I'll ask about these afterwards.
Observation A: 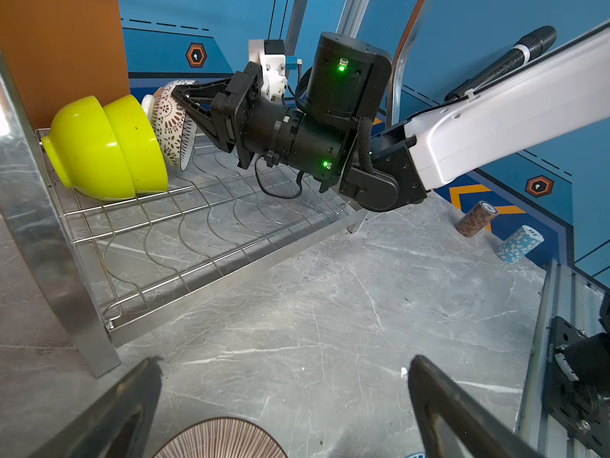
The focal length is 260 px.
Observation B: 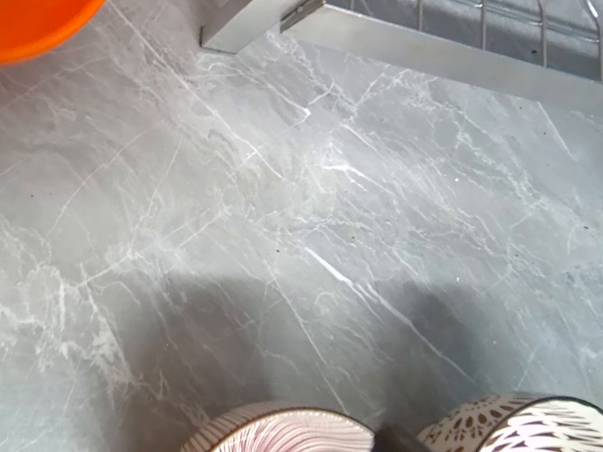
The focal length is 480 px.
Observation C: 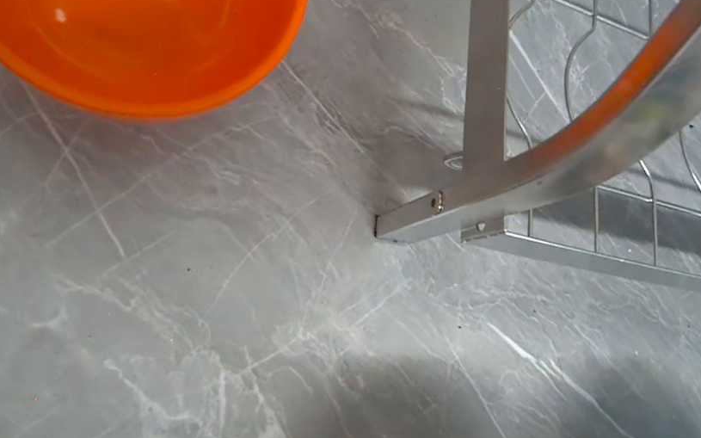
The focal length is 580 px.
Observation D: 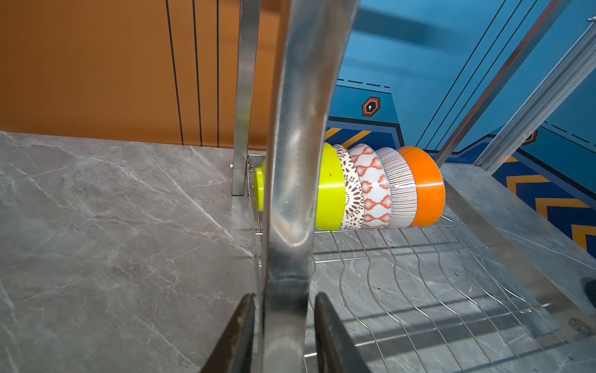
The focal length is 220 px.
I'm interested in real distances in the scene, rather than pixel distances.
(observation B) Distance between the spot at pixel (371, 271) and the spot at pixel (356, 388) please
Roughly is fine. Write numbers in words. six centimetres
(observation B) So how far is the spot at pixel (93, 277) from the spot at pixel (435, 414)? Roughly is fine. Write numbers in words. twenty centimetres
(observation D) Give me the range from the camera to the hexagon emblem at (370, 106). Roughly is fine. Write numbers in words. fifty-one centimetres
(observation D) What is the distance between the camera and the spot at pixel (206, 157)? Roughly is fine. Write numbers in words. forty-one centimetres
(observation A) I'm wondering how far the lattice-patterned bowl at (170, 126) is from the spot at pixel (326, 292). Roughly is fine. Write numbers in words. twenty-seven centimetres
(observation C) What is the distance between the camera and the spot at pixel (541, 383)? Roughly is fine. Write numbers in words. twenty-eight centimetres
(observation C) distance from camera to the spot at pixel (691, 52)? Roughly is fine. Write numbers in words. twelve centimetres
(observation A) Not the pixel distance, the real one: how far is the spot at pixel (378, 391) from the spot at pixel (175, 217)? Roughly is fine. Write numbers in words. thirty-three centimetres
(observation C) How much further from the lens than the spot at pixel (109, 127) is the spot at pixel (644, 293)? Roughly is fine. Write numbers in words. eight centimetres
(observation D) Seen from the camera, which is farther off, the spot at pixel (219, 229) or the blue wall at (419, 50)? the blue wall at (419, 50)
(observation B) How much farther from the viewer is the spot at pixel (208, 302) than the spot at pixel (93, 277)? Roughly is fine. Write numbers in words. three centimetres
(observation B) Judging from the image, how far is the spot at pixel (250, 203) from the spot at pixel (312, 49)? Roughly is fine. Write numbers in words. nine centimetres
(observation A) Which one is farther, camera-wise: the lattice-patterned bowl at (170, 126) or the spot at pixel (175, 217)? the spot at pixel (175, 217)
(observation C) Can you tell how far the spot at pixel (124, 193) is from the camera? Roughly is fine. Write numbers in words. twenty-three centimetres
